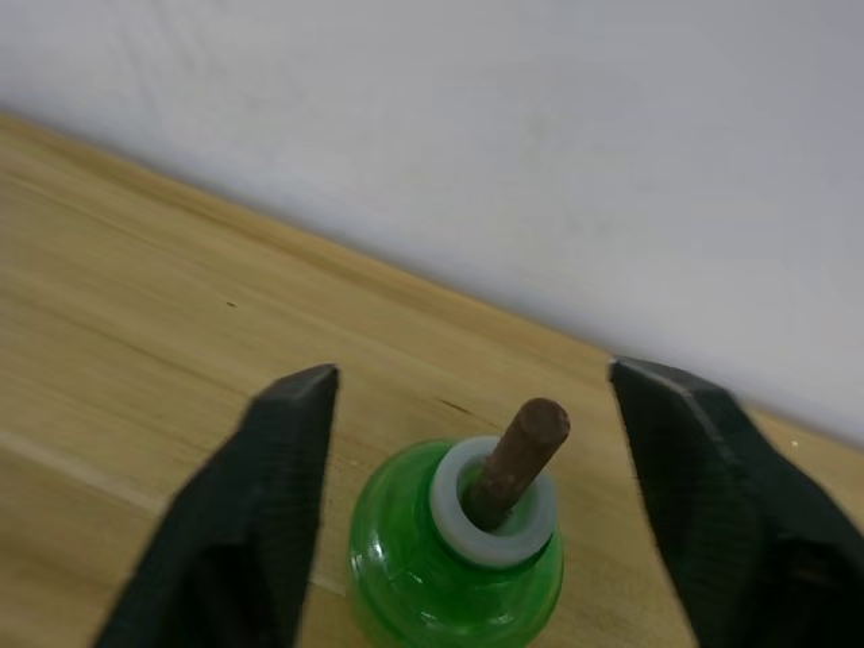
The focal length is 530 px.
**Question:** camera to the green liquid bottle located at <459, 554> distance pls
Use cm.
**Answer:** around 8.7 centimeters

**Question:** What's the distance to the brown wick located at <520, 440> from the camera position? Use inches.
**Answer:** around 3.2 inches

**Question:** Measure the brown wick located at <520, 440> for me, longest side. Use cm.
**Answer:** around 2.5 centimeters

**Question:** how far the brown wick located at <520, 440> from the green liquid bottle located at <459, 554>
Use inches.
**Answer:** around 0.9 inches

